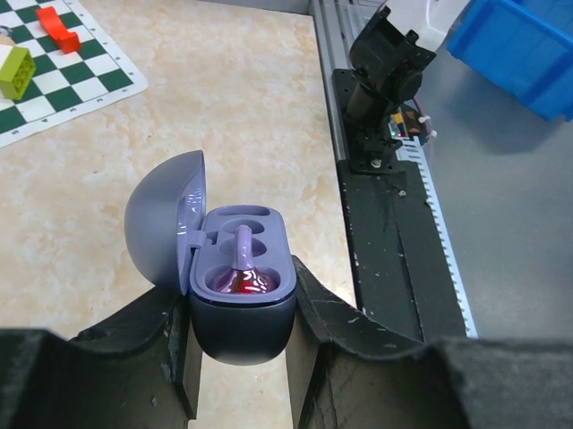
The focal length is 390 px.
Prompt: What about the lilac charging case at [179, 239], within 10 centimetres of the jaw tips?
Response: yes

